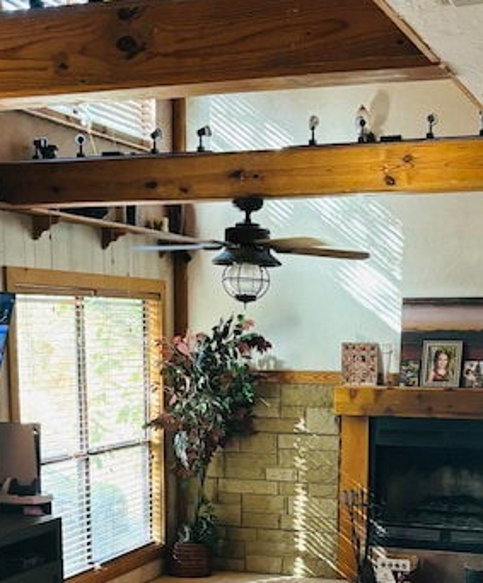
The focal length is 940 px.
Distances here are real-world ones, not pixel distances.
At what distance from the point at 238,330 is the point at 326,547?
170 cm

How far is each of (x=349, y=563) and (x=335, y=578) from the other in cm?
17

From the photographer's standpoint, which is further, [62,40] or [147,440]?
[147,440]

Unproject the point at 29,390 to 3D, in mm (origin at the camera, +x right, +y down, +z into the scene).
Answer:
(-1223, 579, 5489)

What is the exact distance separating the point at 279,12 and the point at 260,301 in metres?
4.49

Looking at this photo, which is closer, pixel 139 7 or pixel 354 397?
pixel 139 7

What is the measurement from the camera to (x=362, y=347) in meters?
6.55

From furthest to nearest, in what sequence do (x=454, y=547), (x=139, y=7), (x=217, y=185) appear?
(x=454, y=547), (x=217, y=185), (x=139, y=7)

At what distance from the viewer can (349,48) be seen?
8.04 ft

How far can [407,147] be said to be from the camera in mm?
4543

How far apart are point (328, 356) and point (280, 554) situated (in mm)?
1508

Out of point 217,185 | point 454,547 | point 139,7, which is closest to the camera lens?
point 139,7

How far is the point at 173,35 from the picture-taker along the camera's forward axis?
263cm

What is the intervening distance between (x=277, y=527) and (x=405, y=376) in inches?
58.2

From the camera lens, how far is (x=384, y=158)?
15.1ft

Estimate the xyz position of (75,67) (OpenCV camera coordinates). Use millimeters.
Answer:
(-448, -598, 2718)

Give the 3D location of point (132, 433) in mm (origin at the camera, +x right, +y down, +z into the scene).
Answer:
(-772, 1003, 6618)

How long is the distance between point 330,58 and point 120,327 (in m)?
4.24

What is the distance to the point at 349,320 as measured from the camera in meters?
6.71

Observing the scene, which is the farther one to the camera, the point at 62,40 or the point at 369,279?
the point at 369,279

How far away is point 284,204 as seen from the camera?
6.88 metres

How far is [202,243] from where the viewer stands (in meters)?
4.71

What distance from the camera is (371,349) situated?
654 centimetres
